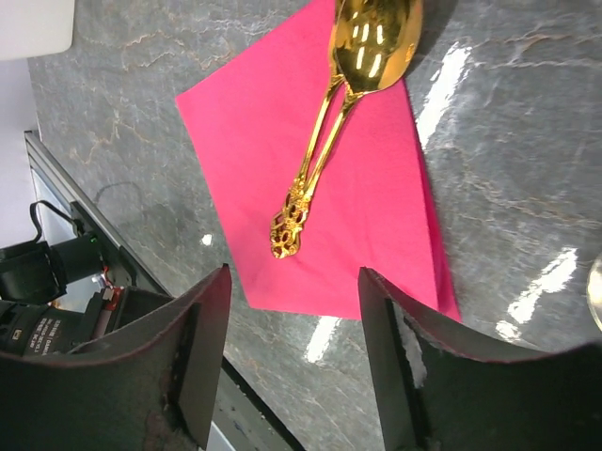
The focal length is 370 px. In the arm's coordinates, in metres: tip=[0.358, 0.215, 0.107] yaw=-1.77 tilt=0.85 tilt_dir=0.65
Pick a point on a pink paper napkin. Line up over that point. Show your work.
Pink paper napkin: pixel (249, 115)
Spot straight below the gripper: (397, 221)
Error right in the picture ≈ -0.124 m
Error up in the picture ≈ 0.055 m
Picture right, in the arm's axes = (cos(yaw), sin(yaw)) = (cos(-1.77), sin(-1.77)) = (-0.198, -0.980)
Picture up, in the arm's axes = (-sin(yaw), cos(yaw)) = (0.980, -0.198)
Move = error right × picture right + error up × picture up = -0.124 × (-0.198, -0.980) + 0.055 × (0.980, -0.198) = (0.078, 0.111) m
Goal = tip + move = (0.358, 0.215) + (0.078, 0.111) = (0.436, 0.326) m
Length of the move = √(0.078² + 0.111²) = 0.136 m
Lined up to begin with (within 0.02 m)? 0.136 ≥ 0.02, so no
